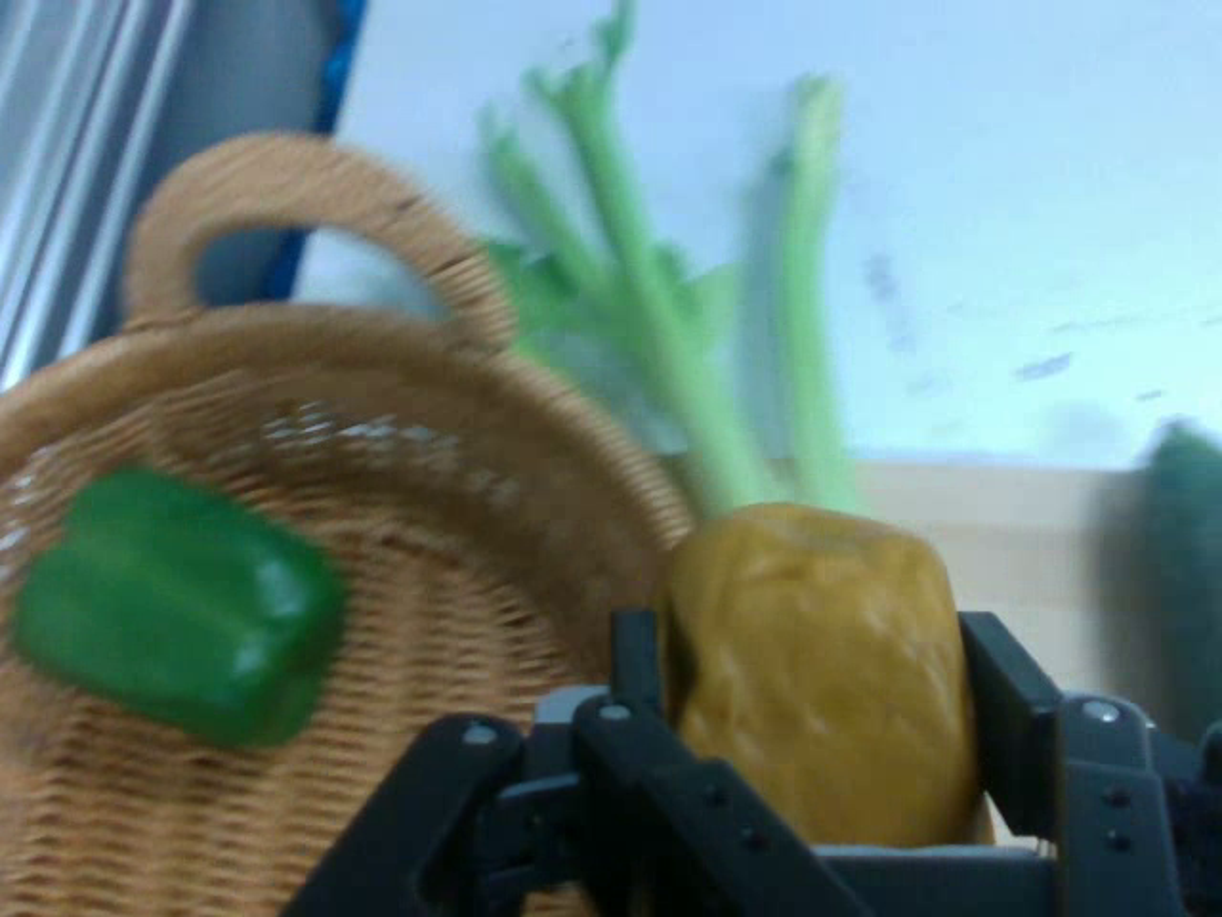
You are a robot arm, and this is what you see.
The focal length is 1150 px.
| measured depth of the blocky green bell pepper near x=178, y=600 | 29.3 cm |
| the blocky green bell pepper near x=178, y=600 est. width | 7.8 cm |
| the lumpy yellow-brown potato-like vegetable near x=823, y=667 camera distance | 15.7 cm |
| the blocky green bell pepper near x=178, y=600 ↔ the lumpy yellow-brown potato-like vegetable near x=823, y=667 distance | 19.3 cm |
